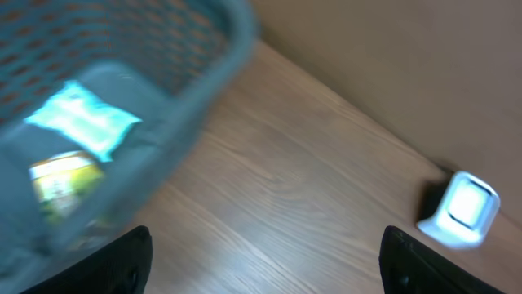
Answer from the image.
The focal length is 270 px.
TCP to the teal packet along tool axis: 312 mm
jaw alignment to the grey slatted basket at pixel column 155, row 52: left 159 mm, up 27 mm
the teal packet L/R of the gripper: left
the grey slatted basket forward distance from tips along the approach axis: 341 mm
